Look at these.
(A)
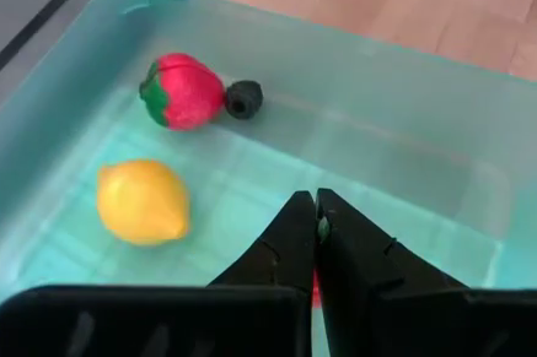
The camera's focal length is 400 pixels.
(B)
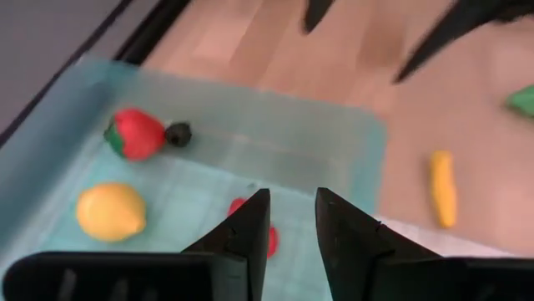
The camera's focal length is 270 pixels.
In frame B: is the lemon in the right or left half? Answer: left
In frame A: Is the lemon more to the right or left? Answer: left
